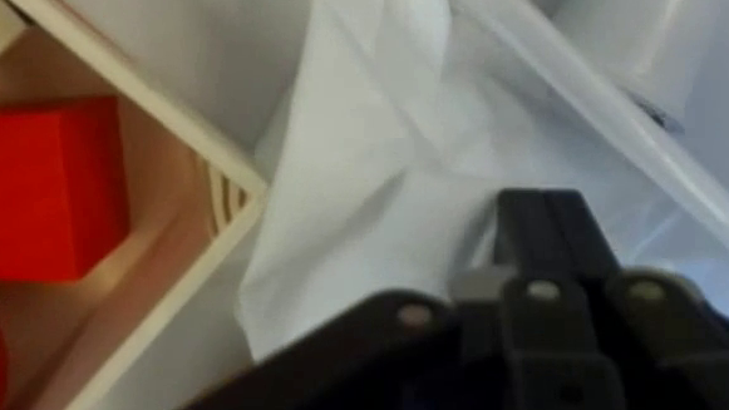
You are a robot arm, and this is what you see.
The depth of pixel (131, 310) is 0.217 m.
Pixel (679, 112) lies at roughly 0.251 m from the camera.
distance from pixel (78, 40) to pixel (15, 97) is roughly 0.061 m
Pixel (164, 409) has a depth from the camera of 0.268 m.
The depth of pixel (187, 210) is 0.238 m.
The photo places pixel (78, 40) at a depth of 0.186 m.
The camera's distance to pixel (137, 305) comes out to 0.214 m.
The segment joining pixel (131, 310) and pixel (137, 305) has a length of 0.004 m.
